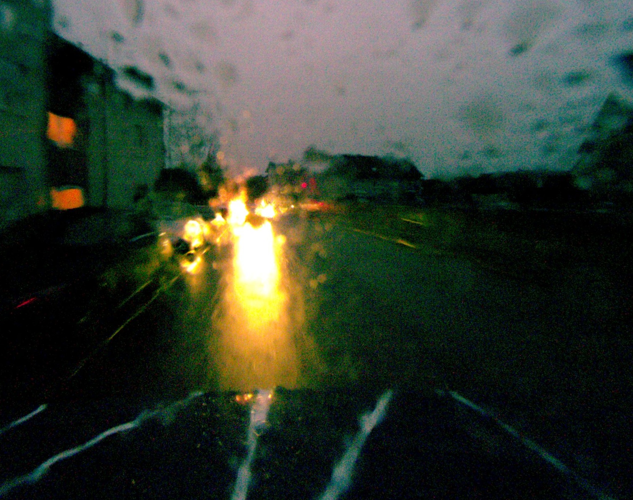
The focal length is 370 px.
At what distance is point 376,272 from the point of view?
8.89 metres

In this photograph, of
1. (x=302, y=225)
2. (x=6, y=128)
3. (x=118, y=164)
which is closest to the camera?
(x=6, y=128)

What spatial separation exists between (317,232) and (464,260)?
10.4 meters

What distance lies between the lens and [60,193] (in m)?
10.8

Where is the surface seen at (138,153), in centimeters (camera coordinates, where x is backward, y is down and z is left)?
(-1765, -493, 919)

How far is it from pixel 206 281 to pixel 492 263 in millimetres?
6515

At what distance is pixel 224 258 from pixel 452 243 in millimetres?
6671

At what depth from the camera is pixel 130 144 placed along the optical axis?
16408 millimetres

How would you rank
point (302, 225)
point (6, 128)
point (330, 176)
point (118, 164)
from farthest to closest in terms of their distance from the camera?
1. point (330, 176)
2. point (302, 225)
3. point (118, 164)
4. point (6, 128)

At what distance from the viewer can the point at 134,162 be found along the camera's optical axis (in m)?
16.9

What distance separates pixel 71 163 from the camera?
11.1 m

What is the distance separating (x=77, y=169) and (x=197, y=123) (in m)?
5.56

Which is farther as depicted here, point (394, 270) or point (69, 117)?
point (69, 117)

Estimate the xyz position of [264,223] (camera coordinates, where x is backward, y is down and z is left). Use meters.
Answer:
(-27.49, -2.00, 4.00)

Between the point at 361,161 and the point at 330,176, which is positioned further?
the point at 361,161

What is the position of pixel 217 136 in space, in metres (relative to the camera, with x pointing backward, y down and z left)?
(-15.88, -5.10, 4.50)

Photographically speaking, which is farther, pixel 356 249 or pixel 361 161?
pixel 361 161

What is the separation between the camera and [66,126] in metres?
11.2

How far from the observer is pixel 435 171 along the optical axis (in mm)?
40315

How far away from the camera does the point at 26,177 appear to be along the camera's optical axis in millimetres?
8705

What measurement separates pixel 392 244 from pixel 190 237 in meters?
7.14

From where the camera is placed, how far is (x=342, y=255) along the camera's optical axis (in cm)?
1135

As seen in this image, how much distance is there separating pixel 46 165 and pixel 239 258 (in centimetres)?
610
